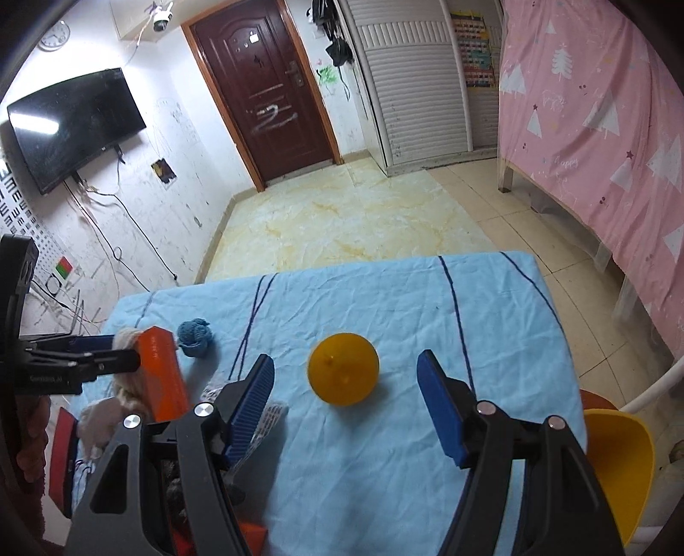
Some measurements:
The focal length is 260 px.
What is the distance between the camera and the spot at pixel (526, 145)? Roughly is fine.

around 3 feet

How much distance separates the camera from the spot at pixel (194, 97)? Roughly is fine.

around 5 feet

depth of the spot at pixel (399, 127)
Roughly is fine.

around 5 feet

